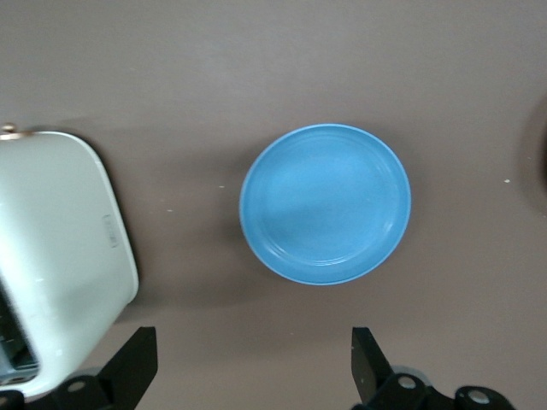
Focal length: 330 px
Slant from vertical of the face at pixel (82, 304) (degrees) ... 3 degrees
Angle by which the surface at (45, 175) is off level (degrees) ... 88 degrees
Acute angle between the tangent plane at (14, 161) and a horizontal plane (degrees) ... 87 degrees
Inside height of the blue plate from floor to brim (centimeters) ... 2 cm
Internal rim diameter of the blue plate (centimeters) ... 19 cm
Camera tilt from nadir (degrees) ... 18 degrees
